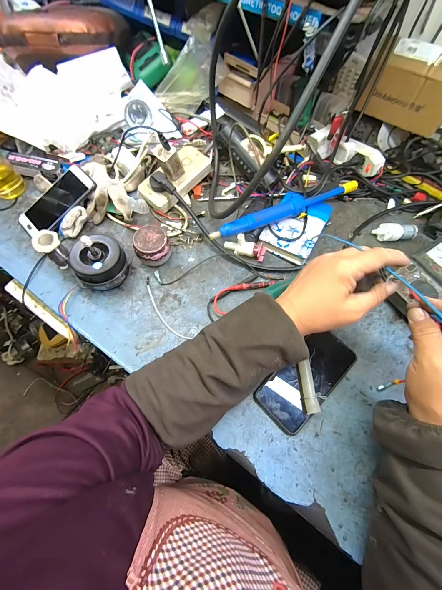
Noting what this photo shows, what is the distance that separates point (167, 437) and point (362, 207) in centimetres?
58.0

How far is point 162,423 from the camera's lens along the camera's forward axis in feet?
0.950

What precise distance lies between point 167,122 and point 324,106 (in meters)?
0.362

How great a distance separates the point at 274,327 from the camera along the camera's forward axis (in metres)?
0.284

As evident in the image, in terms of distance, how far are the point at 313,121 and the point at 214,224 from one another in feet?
1.188

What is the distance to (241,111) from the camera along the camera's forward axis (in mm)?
622

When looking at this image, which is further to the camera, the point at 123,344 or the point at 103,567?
the point at 123,344

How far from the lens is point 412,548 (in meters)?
0.251

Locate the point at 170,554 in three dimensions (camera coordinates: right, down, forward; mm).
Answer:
(-39, 201, 199)

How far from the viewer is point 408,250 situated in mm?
511

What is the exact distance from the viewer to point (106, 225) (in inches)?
20.18

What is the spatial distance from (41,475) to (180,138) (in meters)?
0.637

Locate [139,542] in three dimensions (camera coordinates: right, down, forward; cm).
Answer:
(-6.0, 18.4, 19.1)

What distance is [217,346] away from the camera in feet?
0.982

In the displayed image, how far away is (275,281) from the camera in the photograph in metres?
0.462

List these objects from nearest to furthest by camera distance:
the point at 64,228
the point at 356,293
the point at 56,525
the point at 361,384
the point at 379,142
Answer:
the point at 56,525
the point at 356,293
the point at 361,384
the point at 64,228
the point at 379,142

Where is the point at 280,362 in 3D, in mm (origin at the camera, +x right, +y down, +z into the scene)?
(71, 81, 308)

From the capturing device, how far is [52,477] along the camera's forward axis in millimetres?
188

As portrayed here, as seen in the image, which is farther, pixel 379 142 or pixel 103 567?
pixel 379 142

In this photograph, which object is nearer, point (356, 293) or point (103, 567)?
point (103, 567)

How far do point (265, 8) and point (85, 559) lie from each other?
0.681 meters

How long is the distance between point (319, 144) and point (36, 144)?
616mm

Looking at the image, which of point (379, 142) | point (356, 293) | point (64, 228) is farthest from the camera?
point (379, 142)
